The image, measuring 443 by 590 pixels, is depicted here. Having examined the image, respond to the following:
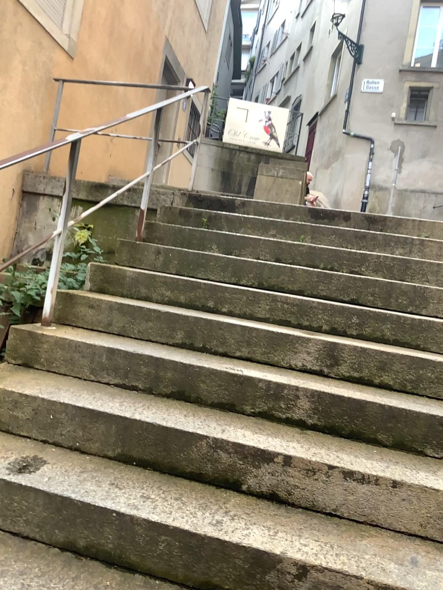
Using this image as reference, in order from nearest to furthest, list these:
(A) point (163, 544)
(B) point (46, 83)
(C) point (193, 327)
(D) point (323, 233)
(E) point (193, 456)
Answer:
(A) point (163, 544)
(E) point (193, 456)
(C) point (193, 327)
(D) point (323, 233)
(B) point (46, 83)

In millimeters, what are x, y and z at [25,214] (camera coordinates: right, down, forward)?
(-1691, -644, 4258)

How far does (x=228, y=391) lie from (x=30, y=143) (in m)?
3.30

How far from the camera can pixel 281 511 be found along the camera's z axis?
1.54 m

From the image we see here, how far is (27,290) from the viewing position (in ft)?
9.55

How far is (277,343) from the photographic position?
229 centimetres

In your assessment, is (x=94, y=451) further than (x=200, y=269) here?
No

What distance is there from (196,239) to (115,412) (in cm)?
175

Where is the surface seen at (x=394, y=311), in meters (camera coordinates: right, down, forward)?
(0.93, 0.12, 2.62)

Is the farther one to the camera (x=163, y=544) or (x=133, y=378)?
(x=133, y=378)

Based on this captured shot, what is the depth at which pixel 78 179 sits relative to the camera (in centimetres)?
490

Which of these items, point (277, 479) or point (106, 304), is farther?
point (106, 304)

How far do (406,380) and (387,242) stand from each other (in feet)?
4.88

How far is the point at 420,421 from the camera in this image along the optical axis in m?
1.85

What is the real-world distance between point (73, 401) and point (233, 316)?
1039mm

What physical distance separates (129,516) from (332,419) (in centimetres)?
87

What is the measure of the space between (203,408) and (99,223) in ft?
7.13

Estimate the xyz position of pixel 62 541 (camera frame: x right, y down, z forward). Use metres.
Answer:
(-0.47, 0.75, 1.45)

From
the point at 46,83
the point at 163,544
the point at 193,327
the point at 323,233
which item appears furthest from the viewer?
the point at 46,83

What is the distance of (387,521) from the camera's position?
1555 mm

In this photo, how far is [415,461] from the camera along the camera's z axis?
171 cm

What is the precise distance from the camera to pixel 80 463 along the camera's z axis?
5.44 feet

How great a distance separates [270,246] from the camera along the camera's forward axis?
3.25 metres
